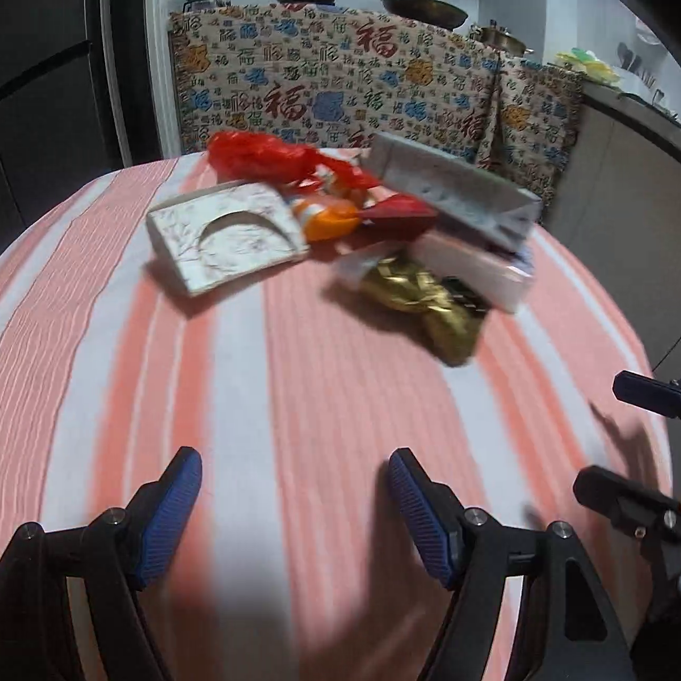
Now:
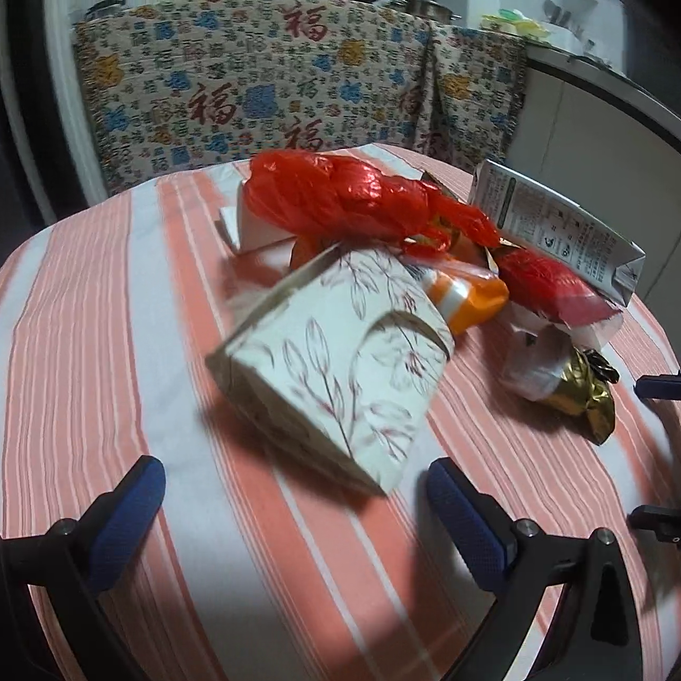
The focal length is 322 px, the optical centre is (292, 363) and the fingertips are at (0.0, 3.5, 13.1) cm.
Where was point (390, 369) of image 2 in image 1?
[235, 242]
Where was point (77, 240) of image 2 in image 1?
[131, 181]
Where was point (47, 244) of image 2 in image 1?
[111, 180]
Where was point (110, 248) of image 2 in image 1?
[147, 188]
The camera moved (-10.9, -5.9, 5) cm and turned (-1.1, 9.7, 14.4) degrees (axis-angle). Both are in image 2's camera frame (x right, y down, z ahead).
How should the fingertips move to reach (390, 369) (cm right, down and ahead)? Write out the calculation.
Match in image 1: (235, 242)
Lens distortion: small
Without the rotation = (235, 242) rotated by (1.1, -9.7, -14.4) degrees = (145, 254)
Shift in x = 145 − 390 = -245 px
Pixels from centre = 145 − 292 = -147 px
Depth = (focal length × move right − pixels from centre × move ahead) / shift = (322 × (-10.9) − (-147) × 5) / (-245) = (-3509.8 − (-735)) / (-245) = -2774.8 / (-245) = 11.3 cm
Right of the camera = (x − centre x) × depth / focal length = (390 − 292) × 11.3 / 322 = 3.4 cm
Down from the camera = (y − centre y) × depth / focal length = (369 − 363) × 11.3 / 322 = 0.2 cm
From the fingertips = (right, down, depth) − fingertips = (3.4, 0.2, 11.3) − (0.0, 3.5, 13.1) = (3.4, -3.3, -1.8) cm
Between the fingers? no
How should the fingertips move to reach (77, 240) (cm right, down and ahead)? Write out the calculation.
Match in image 1: (131, 181)
Lens distortion: too large to triangulate
Depth by eye ≈ 20.5 cm
Right of the camera ≈ -17.5 cm
Down from the camera ≈ -10.0 cm
From the fingertips = (right, down, depth) − fingertips = (-17.5, -10.0, 20.5) − (0.0, 3.5, 13.1) = (-17.5, -13.5, 7.4) cm
Between the fingers? no
